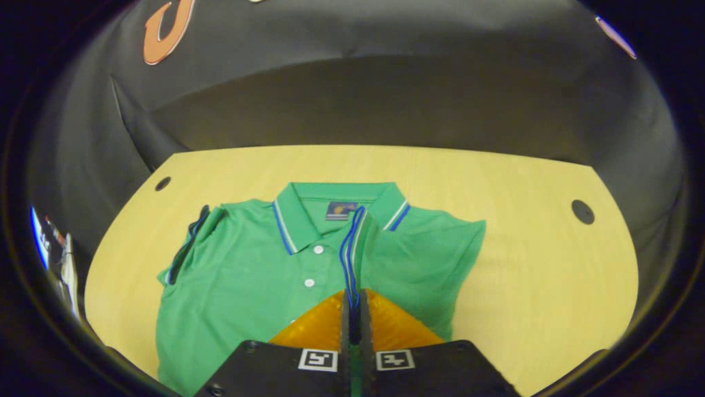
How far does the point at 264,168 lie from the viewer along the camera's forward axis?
37.6 cm

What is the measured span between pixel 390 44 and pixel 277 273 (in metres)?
0.334

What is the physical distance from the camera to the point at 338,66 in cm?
25.0

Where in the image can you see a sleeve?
[353, 246]

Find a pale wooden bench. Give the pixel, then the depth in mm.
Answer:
(531, 273), 171 mm

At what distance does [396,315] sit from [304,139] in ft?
1.224

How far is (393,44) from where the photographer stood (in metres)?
0.206

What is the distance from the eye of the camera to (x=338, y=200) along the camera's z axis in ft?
0.939

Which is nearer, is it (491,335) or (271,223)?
(491,335)

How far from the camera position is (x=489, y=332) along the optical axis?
5.44 inches

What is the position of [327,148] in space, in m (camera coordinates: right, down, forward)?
(-0.046, -0.106, 0.396)

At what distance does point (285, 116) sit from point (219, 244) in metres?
0.261

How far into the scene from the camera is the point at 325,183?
0.316 meters

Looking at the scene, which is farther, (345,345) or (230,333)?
(230,333)

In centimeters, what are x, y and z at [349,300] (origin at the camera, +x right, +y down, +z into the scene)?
(-0.2, 7.7, 13.1)

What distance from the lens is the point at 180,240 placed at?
0.264 metres

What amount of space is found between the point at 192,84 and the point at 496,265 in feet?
1.997

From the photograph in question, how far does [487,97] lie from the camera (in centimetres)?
23.7

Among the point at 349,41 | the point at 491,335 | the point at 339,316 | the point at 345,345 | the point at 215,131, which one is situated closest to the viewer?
the point at 345,345
